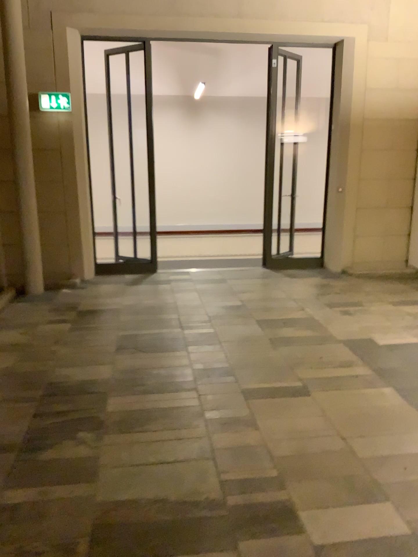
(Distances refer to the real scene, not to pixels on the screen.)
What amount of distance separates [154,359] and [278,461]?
5.01 feet

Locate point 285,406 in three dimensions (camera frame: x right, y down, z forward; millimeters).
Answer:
(495, 865, 3000)

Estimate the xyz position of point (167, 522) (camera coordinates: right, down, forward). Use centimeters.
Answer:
(-18, 108, 203)

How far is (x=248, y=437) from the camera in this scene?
266cm

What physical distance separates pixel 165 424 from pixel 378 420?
1.30m

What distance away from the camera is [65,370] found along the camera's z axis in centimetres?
350

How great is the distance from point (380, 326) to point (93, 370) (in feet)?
8.91

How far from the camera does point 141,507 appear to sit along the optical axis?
2.12m

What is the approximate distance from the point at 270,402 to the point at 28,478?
1.50m

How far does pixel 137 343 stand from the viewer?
402 centimetres

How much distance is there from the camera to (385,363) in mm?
3680

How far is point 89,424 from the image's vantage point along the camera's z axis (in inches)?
110

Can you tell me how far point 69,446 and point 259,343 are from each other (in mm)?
1940

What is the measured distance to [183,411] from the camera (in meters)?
2.94

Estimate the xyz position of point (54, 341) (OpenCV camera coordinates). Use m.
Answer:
(-1.33, 0.60, 4.04)

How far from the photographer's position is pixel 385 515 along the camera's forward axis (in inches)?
81.7

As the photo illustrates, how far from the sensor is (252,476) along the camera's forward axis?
2324 millimetres

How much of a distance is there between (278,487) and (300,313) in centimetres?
279
